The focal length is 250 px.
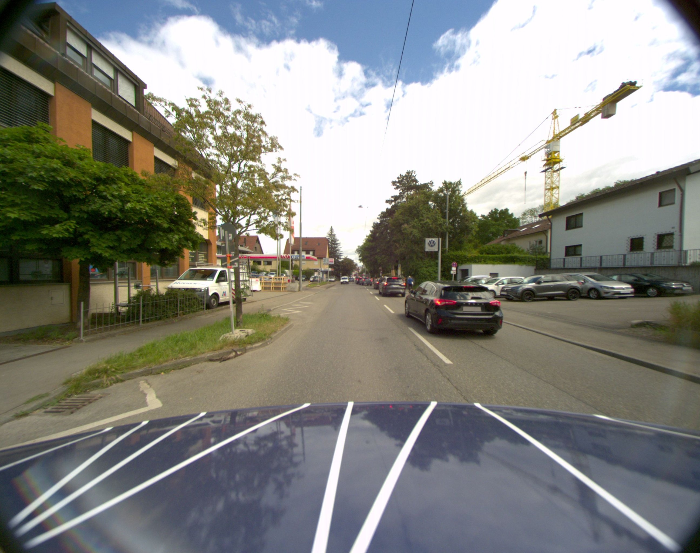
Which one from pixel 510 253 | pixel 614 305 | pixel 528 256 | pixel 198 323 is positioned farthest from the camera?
pixel 510 253

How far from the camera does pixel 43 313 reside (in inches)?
273

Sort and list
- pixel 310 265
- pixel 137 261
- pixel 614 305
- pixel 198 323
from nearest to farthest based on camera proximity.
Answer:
pixel 137 261
pixel 198 323
pixel 614 305
pixel 310 265

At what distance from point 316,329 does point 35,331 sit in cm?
765

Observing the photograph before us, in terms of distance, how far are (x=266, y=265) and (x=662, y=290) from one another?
243ft

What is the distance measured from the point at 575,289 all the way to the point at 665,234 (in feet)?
29.1

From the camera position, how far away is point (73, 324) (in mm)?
6301

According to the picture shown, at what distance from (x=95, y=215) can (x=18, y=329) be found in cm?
470

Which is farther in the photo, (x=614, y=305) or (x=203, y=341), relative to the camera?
(x=614, y=305)

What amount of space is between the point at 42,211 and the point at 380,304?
41.1ft

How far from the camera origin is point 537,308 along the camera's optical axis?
11882 millimetres

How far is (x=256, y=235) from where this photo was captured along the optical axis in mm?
7650

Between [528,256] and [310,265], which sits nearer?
[528,256]

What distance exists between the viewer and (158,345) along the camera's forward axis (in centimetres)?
525

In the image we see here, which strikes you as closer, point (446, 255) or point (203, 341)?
point (203, 341)

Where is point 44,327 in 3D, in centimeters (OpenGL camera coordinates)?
(-867, -138, -694)

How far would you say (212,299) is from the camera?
428 inches

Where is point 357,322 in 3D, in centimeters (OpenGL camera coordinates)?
(23, -155, -883)

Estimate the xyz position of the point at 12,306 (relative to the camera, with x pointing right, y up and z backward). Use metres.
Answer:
(-8.69, -0.71, -6.31)

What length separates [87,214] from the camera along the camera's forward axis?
488cm

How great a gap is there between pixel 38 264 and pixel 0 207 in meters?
4.05

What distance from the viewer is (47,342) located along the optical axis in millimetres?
5465

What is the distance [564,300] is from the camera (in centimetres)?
1520
